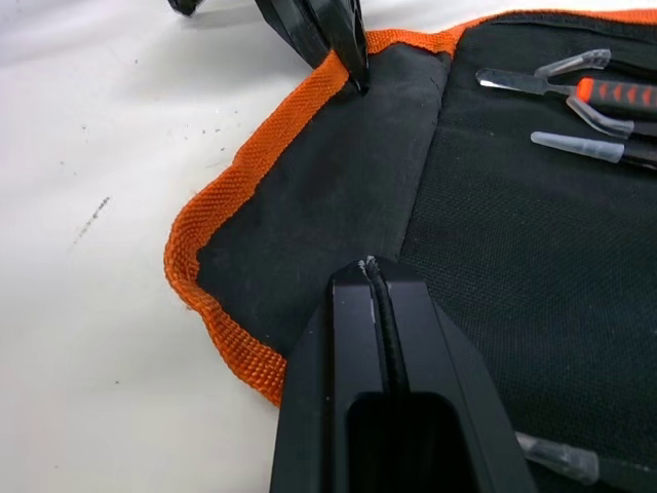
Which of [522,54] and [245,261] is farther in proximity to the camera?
[522,54]

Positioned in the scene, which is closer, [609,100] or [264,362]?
[264,362]

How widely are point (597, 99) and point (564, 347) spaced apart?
0.093m

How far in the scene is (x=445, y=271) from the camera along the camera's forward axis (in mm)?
103

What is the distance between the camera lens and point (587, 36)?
15.3 centimetres

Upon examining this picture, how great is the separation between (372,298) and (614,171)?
9.9cm

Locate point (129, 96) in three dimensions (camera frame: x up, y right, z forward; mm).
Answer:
(57, -77, 155)

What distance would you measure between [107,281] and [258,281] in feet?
0.140

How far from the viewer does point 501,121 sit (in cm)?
13.7

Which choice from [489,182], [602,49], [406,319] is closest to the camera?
[406,319]

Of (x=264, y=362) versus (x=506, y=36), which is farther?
(x=506, y=36)

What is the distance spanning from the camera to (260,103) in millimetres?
145

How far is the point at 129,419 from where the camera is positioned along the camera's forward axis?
8.8 cm

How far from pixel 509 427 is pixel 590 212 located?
83 mm

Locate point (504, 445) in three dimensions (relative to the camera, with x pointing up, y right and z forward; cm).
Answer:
(-2.7, 2.4, 5.3)

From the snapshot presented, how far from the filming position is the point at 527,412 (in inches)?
3.21

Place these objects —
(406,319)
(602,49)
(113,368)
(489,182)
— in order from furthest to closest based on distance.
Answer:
1. (602,49)
2. (489,182)
3. (113,368)
4. (406,319)

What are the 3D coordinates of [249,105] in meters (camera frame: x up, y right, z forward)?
(0.050, -0.028, 0.145)

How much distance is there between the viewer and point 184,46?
6.68 inches

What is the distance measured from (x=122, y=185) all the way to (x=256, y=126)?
4.8 cm

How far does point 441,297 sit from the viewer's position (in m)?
0.099

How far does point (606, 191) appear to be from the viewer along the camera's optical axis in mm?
117

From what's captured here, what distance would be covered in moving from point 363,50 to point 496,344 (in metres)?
0.109
